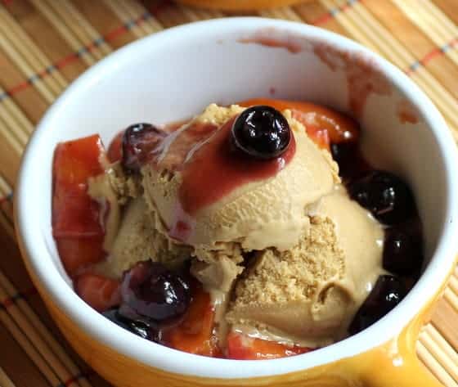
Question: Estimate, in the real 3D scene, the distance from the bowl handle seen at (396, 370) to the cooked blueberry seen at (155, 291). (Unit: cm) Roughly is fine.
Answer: 6cm.

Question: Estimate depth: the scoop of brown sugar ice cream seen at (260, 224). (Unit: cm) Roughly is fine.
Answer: 27cm.

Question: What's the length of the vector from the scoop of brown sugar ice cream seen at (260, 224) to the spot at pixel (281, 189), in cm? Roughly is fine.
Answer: 1cm.

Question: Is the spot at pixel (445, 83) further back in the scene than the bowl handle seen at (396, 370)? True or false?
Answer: True.

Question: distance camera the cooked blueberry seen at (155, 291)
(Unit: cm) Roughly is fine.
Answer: 27cm.

